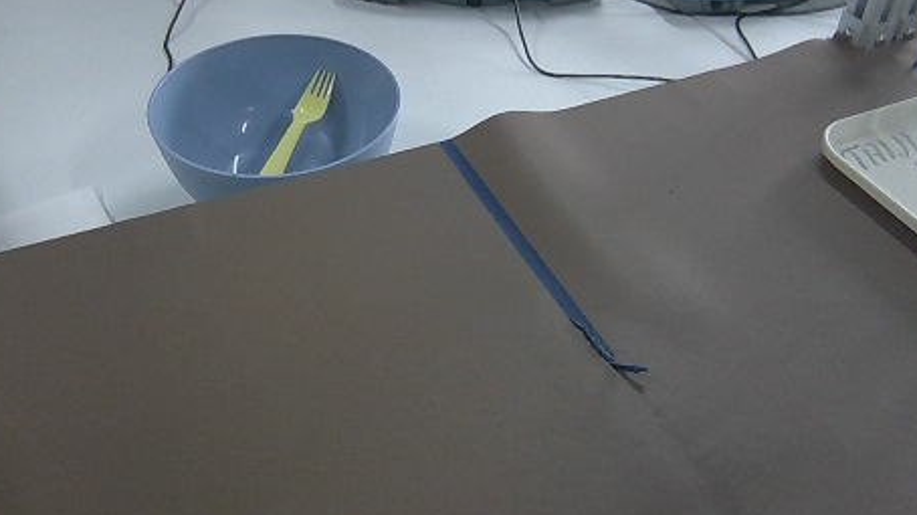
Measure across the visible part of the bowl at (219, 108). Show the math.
Actual span ≈ 19.3 cm
Opposite edges: (155, 136), (392, 77)
Span in pixels = √((392 - 155)² + (136 - 77)²) = 244 px
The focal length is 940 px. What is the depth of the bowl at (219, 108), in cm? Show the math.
Distance from the camera = focal length × actual span / span in pixels = 940 × 19.3 / 244 = 74.4 cm
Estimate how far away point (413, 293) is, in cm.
57.1
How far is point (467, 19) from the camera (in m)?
1.013
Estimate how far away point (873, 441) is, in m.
0.496
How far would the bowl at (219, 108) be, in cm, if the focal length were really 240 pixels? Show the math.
Distance from the camera = focal length × actual span / span in pixels = 240 × 19.3 / 244 = 19.0 cm
